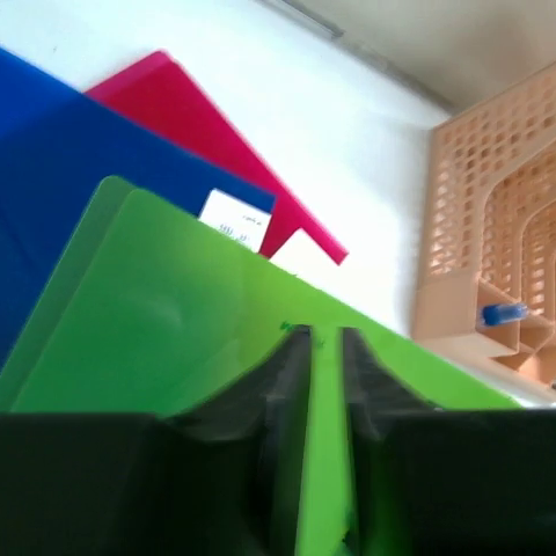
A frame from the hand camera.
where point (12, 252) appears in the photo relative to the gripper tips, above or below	above
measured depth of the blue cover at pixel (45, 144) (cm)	31.9
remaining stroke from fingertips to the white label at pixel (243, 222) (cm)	19.5
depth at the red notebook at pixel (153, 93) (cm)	37.2
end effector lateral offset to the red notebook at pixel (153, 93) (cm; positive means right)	-15.1
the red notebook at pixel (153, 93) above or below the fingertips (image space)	above
